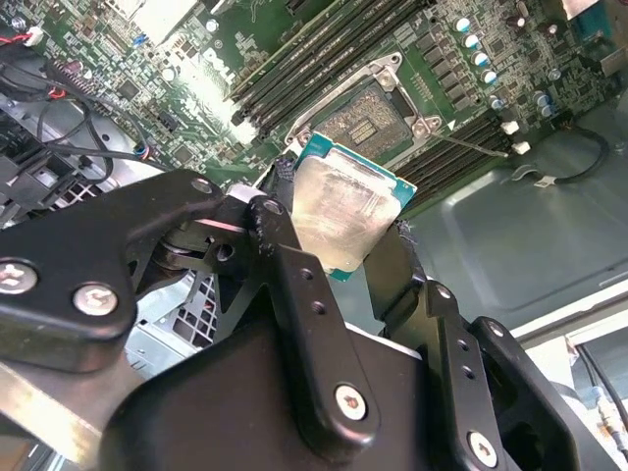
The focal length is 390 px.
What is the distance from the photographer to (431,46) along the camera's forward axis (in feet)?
0.844

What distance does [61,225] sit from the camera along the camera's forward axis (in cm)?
7.0

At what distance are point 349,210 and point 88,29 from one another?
0.235 metres

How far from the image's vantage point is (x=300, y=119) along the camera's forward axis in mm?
287

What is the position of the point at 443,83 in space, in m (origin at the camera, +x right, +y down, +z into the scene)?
(0.091, -0.104, 0.268)

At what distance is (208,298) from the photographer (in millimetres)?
371

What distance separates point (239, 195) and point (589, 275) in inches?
7.51

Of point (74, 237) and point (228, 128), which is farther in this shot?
point (228, 128)

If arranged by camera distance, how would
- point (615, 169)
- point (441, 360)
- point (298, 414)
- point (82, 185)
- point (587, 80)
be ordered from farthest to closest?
point (82, 185) → point (587, 80) → point (615, 169) → point (441, 360) → point (298, 414)

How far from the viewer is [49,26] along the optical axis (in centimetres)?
25.5

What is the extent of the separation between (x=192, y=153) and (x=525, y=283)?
0.822 feet

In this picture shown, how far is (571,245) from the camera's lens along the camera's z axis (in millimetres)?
225

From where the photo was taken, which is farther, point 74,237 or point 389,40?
point 389,40

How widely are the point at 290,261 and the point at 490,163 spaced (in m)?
0.268

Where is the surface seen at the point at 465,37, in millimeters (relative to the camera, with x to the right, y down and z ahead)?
(100, -128, 251)

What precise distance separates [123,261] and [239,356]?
0.027 meters

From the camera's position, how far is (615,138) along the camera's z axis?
249mm

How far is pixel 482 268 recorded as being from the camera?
0.842 feet

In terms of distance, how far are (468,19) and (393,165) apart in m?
0.110

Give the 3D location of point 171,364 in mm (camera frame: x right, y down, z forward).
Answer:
(-120, 111, 329)

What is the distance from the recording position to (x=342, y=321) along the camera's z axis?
0.078 metres

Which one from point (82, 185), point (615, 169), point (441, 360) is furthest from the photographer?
point (82, 185)
